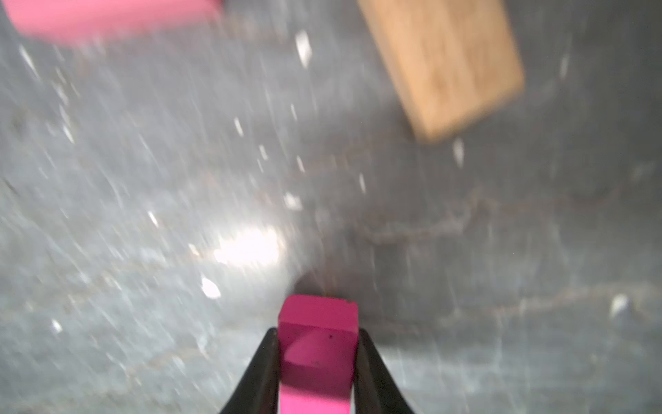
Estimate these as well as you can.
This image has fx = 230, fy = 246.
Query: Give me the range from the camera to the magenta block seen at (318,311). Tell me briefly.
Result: 3.3 inches.
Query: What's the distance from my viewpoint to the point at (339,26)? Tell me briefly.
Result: About 2.8 inches.
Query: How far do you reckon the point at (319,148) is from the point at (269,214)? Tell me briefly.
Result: Around 1.2 inches.
